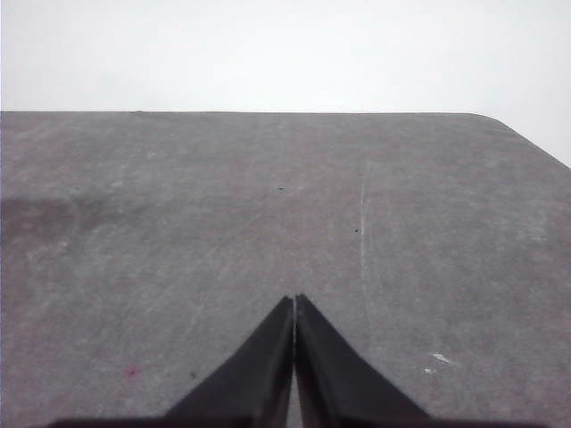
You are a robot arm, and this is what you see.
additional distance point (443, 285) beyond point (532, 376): 7.1 cm
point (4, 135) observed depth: 58.1 cm
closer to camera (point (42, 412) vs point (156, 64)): Point (42, 412)
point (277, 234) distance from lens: 37.7 cm
